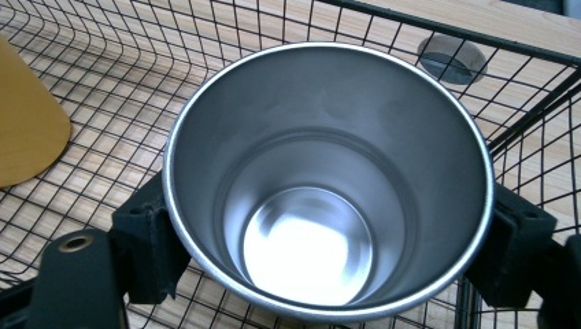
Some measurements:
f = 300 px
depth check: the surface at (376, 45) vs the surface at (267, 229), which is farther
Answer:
The surface at (376, 45)
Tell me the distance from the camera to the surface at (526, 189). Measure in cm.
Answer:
Around 16.9 cm
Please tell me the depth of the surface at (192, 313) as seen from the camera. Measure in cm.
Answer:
Around 13.5 cm
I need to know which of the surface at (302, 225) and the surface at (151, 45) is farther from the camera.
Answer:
The surface at (151, 45)
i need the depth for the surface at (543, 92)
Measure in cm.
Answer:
Around 20.2 cm
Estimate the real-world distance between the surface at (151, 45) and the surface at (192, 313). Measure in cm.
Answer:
Around 16.7 cm
